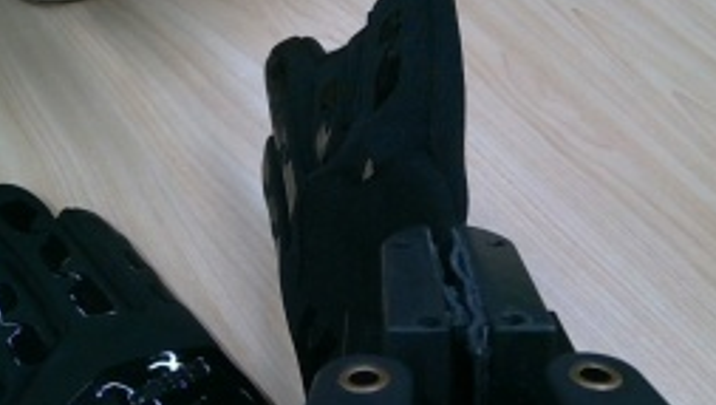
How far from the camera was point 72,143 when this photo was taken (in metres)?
0.276

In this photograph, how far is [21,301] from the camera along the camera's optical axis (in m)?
0.216

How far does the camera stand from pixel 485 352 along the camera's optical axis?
76 millimetres

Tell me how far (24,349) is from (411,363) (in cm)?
17.9

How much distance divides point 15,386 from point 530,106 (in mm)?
248

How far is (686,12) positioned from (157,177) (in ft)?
1.022

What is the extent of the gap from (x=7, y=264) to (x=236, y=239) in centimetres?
8.1

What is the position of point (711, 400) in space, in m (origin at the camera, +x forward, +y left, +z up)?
(0.226, -0.137, -0.077)

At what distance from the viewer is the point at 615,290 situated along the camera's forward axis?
0.251m

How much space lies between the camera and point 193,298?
0.238 meters

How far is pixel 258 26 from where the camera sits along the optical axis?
0.325 metres

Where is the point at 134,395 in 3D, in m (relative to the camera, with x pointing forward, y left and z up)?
(0.198, 0.071, -0.062)

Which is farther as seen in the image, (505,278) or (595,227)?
(595,227)

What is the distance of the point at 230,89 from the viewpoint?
11.80 inches

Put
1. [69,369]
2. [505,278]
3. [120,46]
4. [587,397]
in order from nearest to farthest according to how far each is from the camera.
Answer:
[587,397] → [505,278] → [69,369] → [120,46]

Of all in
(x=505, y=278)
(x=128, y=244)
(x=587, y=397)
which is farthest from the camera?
(x=128, y=244)

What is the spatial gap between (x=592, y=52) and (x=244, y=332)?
0.237 metres

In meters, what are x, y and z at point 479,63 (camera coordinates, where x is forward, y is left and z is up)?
(0.321, -0.064, 0.072)

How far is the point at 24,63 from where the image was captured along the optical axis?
0.982ft

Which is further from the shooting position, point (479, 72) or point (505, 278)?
point (479, 72)

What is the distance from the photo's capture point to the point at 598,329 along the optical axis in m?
0.240

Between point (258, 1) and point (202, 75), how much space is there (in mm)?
60

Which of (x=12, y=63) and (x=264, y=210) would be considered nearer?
(x=264, y=210)
